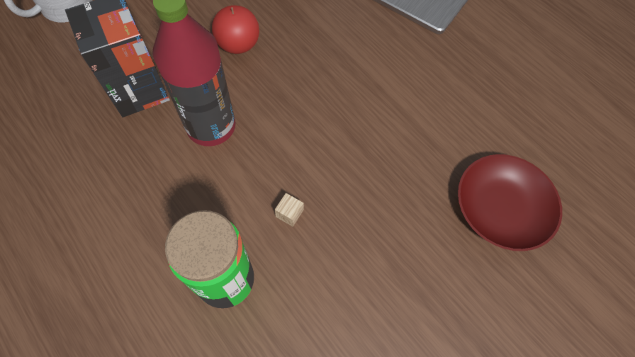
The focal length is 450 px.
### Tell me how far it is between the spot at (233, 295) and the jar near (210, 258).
Around 10cm.

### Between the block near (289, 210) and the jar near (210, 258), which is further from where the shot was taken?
Looks like the block.

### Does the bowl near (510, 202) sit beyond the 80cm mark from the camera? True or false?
False.

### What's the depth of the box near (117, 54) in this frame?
It's 53cm away.

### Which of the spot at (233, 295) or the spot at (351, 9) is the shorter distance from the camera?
Looks like the spot at (233, 295).

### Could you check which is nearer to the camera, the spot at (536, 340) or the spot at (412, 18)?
The spot at (536, 340) is closer.

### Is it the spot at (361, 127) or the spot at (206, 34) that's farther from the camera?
I'd go with the spot at (361, 127).

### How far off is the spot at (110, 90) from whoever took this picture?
58cm.

